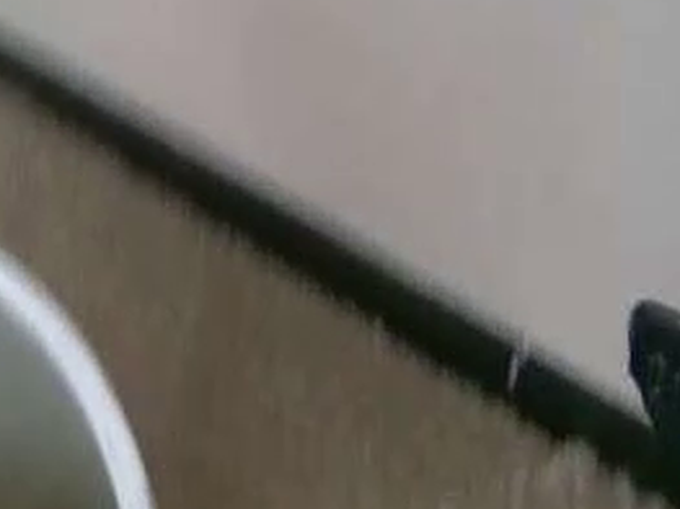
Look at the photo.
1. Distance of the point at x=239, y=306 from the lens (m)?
About 0.611 m.
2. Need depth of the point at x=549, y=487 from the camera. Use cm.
About 55.0 cm.
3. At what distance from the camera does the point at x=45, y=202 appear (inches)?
Maybe 25.9 in.
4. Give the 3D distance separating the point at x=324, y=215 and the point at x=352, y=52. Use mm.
Roughly 118 mm.
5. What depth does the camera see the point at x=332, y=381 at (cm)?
About 58.3 cm from the camera.
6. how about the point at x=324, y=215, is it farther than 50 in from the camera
Nope.
